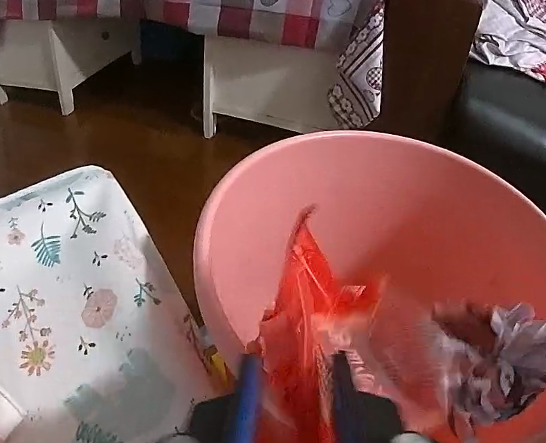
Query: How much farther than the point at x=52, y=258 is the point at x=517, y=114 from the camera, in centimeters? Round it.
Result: 53
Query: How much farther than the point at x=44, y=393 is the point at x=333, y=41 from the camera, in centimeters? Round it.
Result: 69
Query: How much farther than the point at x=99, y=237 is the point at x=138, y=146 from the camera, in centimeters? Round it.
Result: 91
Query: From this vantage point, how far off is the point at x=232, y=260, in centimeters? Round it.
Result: 22
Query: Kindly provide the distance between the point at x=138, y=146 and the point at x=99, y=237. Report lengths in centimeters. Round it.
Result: 97
